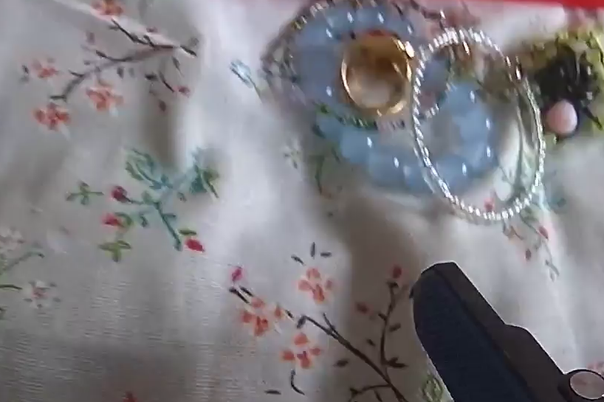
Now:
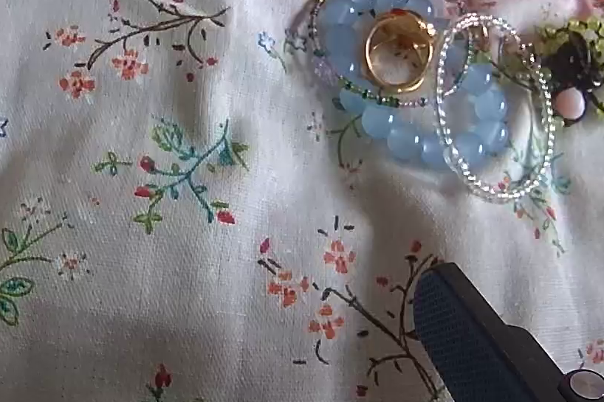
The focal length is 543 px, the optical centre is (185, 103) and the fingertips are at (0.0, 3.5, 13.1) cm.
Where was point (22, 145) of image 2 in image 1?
out of view
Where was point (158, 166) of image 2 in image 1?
[129, 195]
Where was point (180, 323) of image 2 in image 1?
[149, 351]
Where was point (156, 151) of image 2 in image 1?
[128, 181]
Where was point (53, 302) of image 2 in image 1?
[23, 329]
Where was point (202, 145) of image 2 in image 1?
[174, 174]
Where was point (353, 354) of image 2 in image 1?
[331, 384]
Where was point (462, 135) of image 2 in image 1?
[446, 157]
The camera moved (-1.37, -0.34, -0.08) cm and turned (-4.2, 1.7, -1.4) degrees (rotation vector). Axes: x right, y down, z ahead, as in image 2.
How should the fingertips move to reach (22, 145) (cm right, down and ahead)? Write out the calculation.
Same point in image 1: out of view, so can't triangulate
Depth by eye ≈ 16.4 cm
Right of the camera ≈ -5.1 cm
Down from the camera ≈ 1.3 cm
Offset = (right, down, depth) − fingertips = (-5.1, 1.3, 16.4) − (0.0, 3.5, 13.1) = (-5.1, -2.2, 3.3) cm
Would the fingertips close on that exact spot? no
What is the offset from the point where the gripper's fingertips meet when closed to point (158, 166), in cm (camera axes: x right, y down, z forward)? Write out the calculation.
Same point in image 1: (129, 195)
Lens distortion: small
Corrected for the turn = (129, 195) rotated by (4.2, -1.7, 1.4) degrees = (112, 153)
Shift in x = 112 − 158 = -46 px
Pixels from centre = 112 − 185 = -73 px
Depth = (focal length × move right − pixels from centre × move ahead) / shift = (543 × (-1.37) − (-73) × (-0.08)) / (-46) = (-743.91 − 5.84) / (-46) = -749.75 / (-46) = 16.3 cm
Right of the camera = (x − centre x) × depth / focal length = (158 − 185) × 16.3 / 543 = -0.8 cm
Down from the camera = (y − centre y) × depth / focal length = (166 − 103) × 16.3 / 543 = 1.9 cm
Offset = (right, down, depth) − fingertips = (-0.8, 1.9, 16.3) − (0.0, 3.5, 13.1) = (-0.8, -1.6, 3.2) cm
Would the fingertips close on that exact spot? no
